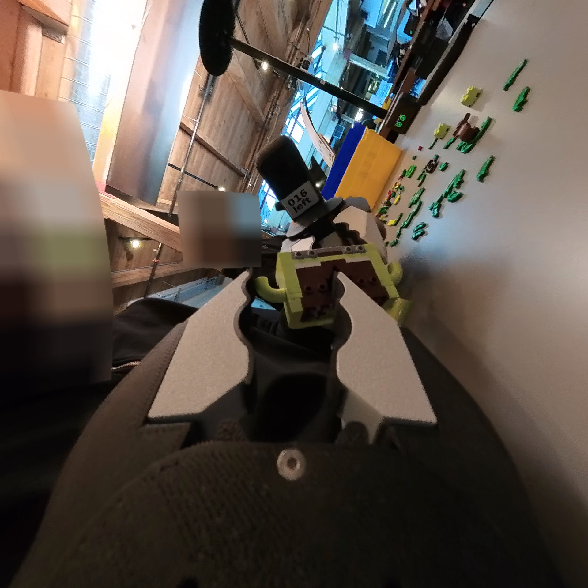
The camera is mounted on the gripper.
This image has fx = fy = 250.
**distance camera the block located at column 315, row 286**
Around 0.142 m.

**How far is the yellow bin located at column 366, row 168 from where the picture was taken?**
Around 0.600 m.

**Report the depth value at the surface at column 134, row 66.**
Around 2.180 m.

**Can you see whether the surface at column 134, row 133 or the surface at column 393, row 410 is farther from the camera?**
The surface at column 134, row 133.

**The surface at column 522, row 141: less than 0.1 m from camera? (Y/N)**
N.

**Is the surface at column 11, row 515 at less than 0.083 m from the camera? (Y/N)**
N.

